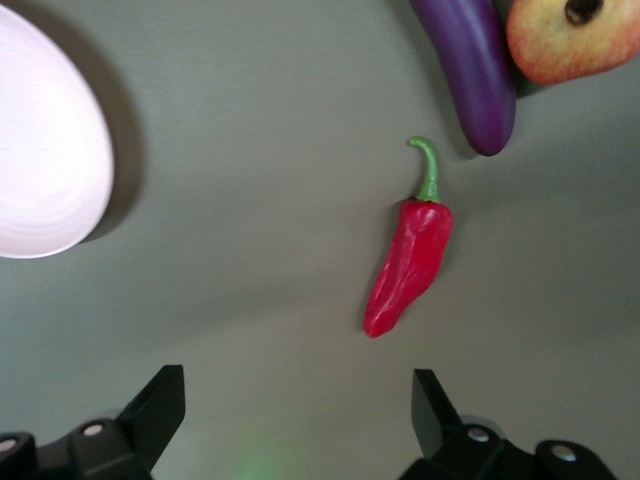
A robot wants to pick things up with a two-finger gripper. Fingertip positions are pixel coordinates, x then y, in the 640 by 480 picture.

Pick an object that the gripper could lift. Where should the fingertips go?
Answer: [[377, 240], [446, 257]]

